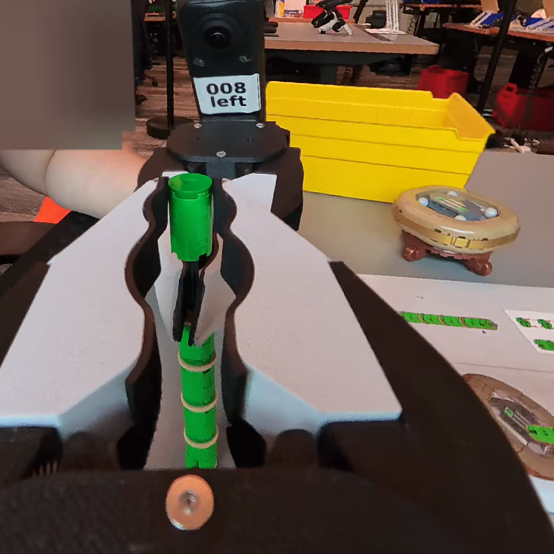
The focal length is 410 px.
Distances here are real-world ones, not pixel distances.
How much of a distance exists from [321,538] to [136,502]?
2.2 cm

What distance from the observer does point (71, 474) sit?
0.174 ft

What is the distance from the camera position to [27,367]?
67mm

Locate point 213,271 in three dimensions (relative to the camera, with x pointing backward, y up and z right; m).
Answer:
(-0.165, 0.004, -0.027)

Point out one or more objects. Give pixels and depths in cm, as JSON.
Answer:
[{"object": "yellow bin", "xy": [375, 146], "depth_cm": 48.9}, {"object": "open instruction booklet", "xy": [502, 390], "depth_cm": 30.3}, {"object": "green cylinder", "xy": [188, 220], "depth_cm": 13.8}]

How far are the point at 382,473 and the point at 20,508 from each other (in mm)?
47

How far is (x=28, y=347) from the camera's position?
70 mm

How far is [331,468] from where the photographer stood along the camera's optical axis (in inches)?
2.79

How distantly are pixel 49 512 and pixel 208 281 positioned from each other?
11.6cm

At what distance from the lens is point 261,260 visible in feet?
0.319

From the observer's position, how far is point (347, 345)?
0.082 meters

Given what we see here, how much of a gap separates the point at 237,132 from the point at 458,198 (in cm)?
27.3

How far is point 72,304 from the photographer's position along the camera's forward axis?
79 millimetres

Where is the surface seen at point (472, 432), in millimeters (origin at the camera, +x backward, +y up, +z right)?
(-72, -22, 27)

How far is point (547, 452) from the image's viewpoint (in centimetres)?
26.8
